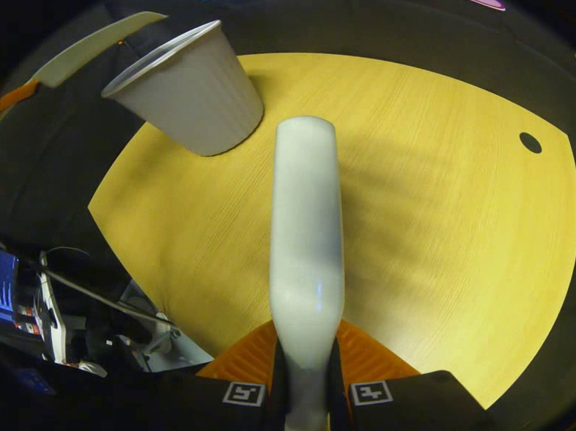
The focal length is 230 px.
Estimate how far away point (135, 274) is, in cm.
31.7
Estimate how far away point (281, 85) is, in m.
0.314
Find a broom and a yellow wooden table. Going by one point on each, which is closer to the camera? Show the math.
Broom: at (306, 219), depth ≈ 9.6 cm
Yellow wooden table: at (454, 219), depth ≈ 22.6 cm
Depths: 9.6 < 22.6
Closer to the camera: broom
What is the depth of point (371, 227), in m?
0.246
